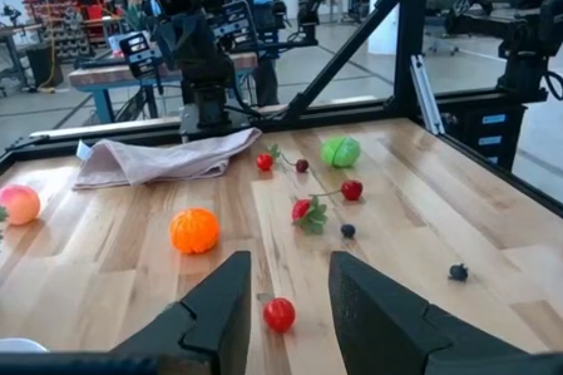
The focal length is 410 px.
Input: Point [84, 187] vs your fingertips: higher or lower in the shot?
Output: higher
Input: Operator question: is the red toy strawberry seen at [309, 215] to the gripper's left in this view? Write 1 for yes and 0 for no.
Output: 0
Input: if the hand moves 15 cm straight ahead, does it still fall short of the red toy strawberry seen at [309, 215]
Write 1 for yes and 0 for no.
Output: 1
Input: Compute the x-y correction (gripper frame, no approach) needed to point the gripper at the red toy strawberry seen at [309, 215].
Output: right by 4.1 cm; down by 10.7 cm
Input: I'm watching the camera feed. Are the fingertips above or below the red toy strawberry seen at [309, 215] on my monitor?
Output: below
